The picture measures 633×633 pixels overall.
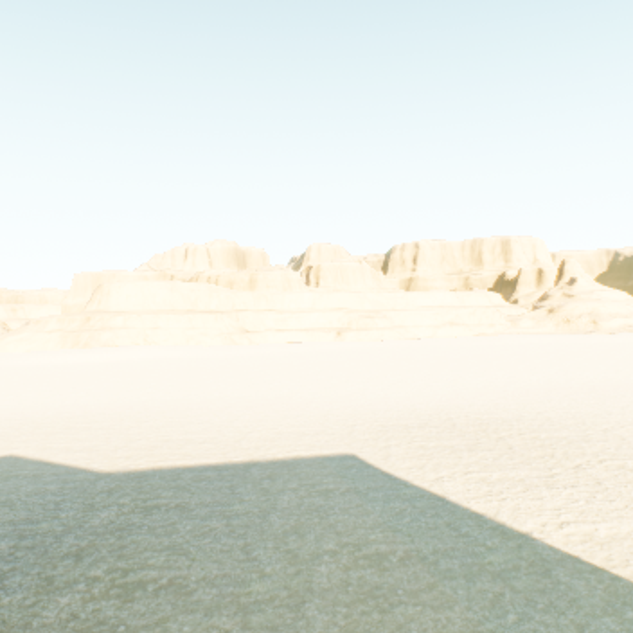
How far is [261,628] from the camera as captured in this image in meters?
7.82

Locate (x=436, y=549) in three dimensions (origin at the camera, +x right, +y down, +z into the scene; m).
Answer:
(1.96, 3.74, 10.12)

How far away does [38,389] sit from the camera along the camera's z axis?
3646 cm

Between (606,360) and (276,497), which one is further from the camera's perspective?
(606,360)

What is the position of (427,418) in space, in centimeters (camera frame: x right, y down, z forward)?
(415, 369, 2247)

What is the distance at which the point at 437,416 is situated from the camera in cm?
2281

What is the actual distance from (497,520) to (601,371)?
30.4 meters

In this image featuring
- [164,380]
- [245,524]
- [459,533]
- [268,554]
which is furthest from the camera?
[164,380]

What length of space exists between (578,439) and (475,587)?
10856 mm

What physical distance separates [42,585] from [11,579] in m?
0.60

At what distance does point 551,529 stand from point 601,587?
2.20 metres

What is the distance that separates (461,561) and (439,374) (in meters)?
29.4

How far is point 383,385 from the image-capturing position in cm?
3329

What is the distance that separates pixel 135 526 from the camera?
11.6m

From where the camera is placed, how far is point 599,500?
1234 centimetres

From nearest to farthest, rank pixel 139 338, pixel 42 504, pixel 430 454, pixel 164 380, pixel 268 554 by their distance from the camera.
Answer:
pixel 268 554, pixel 42 504, pixel 430 454, pixel 164 380, pixel 139 338

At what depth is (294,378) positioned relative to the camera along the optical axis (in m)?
38.7

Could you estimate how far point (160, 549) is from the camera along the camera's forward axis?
1045 centimetres

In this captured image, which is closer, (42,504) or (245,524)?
(245,524)

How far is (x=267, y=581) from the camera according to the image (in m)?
9.11

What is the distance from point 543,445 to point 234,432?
997cm

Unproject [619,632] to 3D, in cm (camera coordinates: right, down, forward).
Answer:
(361, 369, 751)

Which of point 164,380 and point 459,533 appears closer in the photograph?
point 459,533
